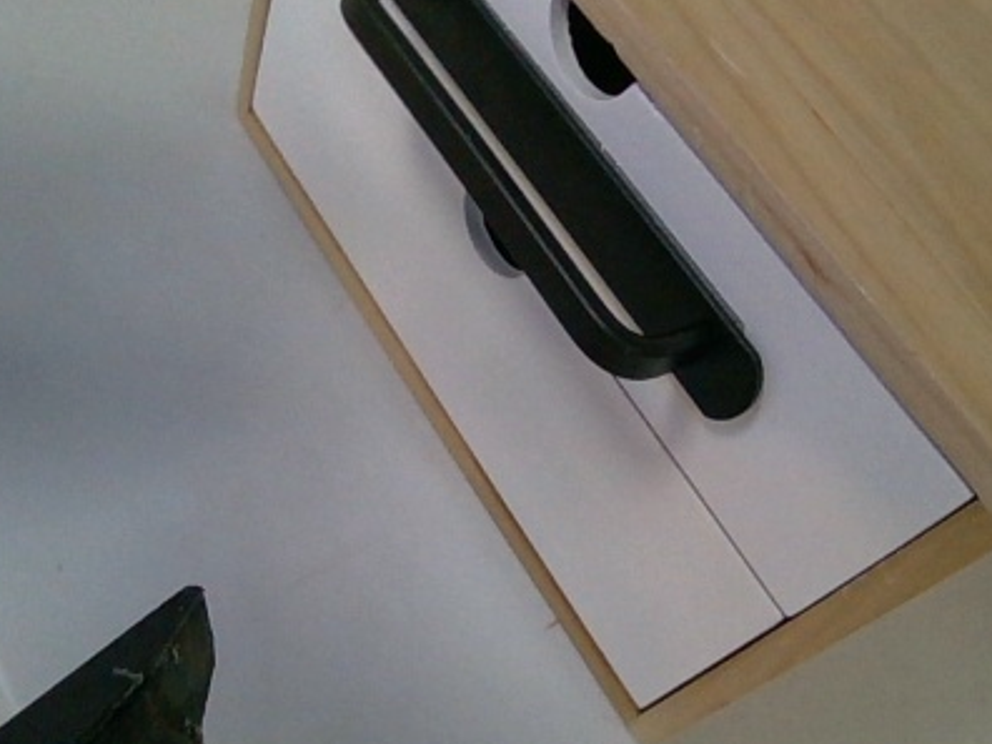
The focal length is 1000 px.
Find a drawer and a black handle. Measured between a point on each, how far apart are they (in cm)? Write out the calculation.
Drawer: pixel (820, 479), depth ~ 26.4 cm
Black handle: pixel (482, 103), depth ~ 30.4 cm
Difference in the image plane ~ 14.4 cm
Depth difference = 30.4 - 26.4 = 4.0 cm
Distance = sqrt(difference in the image plane**2 + depth difference**2) = sqrt(14.4**2 + 4.0**2) = 14.9 cm
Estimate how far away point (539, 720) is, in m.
0.374
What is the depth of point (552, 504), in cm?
37.4
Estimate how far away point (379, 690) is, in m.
0.359
